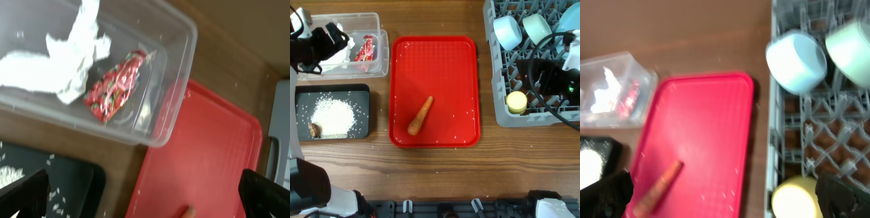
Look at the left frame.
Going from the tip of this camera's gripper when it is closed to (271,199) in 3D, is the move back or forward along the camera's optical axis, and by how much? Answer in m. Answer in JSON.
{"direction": "back", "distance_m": 0.024}

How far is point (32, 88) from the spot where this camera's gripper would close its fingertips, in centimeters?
22.4

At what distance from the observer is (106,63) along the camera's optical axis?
31.9 cm

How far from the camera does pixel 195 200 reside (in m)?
0.398

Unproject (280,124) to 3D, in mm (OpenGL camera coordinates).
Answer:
(348, -39, -497)

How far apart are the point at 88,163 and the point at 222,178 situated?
11.79 inches

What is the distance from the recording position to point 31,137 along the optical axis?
0.902ft

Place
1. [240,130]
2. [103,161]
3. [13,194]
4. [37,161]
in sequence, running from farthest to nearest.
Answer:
[240,130] → [103,161] → [37,161] → [13,194]

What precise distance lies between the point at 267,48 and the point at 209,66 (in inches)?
6.59

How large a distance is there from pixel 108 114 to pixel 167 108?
0.313 feet

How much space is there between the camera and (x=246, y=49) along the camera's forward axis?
0.488 meters

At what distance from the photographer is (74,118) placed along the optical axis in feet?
0.903

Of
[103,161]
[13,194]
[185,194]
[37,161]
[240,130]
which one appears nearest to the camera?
[13,194]

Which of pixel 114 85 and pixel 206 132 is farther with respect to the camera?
pixel 206 132

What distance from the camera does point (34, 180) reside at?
8.3 cm

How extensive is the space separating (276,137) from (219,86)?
21.5 centimetres

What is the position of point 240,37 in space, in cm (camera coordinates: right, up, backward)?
(22.6, 16.9, -46.2)

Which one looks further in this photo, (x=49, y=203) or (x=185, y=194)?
(x=185, y=194)

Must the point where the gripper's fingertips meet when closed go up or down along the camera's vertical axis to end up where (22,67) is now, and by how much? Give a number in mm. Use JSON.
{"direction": "up", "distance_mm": 87}

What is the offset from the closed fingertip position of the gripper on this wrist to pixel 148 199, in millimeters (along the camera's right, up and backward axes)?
(8, -129, -258)

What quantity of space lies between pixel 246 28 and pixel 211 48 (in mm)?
89

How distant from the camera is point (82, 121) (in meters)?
0.272

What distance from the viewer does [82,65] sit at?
0.257 metres

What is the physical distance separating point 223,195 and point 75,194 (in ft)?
1.040

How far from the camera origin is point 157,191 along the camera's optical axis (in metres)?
0.361

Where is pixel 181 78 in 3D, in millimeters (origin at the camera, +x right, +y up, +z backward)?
(51, 43, -275)

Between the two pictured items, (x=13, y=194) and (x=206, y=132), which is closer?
(x=13, y=194)
